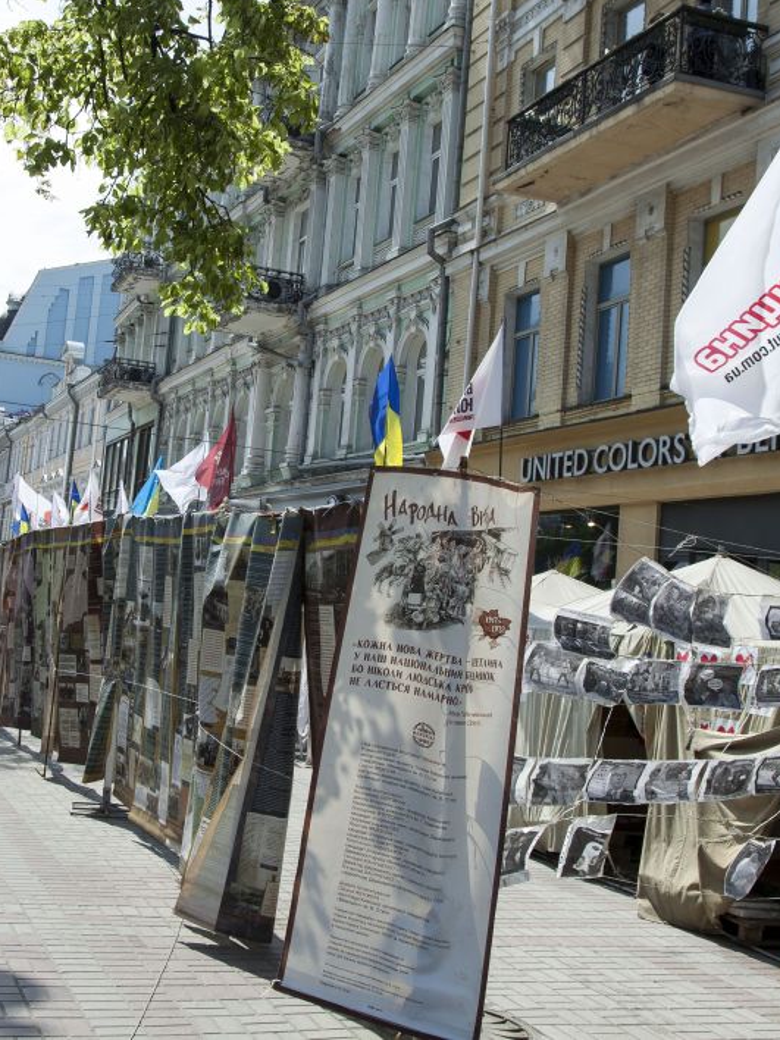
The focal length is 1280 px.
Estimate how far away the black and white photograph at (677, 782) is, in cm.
732.8
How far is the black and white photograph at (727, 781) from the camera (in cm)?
744.5
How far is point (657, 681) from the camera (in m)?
7.918
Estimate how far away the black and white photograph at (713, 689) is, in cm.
763.7
